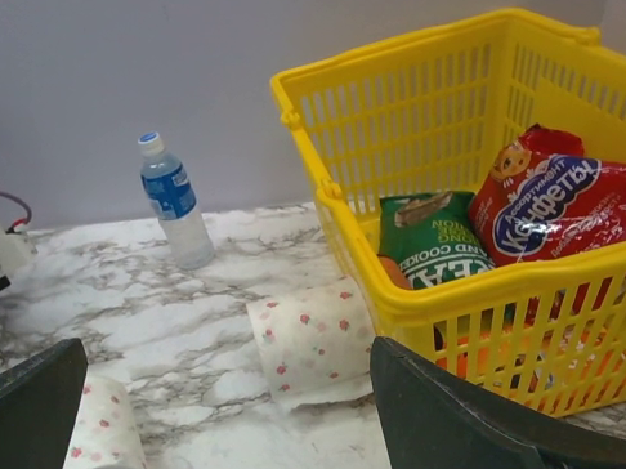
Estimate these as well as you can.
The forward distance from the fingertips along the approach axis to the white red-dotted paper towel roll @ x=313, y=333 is 20.2cm.
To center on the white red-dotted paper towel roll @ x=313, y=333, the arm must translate right.
